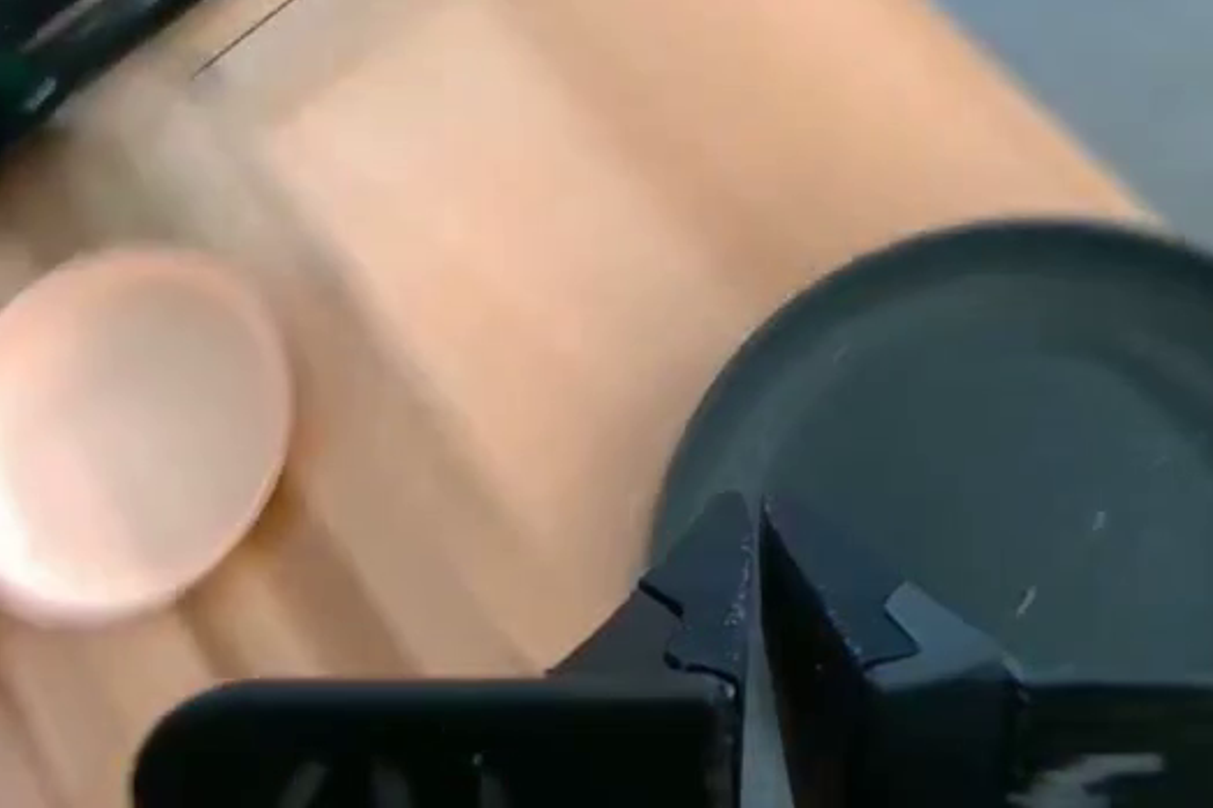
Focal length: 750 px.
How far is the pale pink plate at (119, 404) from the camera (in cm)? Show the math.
True size ≈ 19.3 cm
Edges: (115, 253), (115, 616)
Size in the image = 616 - 253 = 363 px
Depth = focal length × true size / size in the image = 750 × 19.3 / 363 = 39.9 cm
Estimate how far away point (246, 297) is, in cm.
39.8
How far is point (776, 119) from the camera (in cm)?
38.9
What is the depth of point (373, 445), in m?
0.379
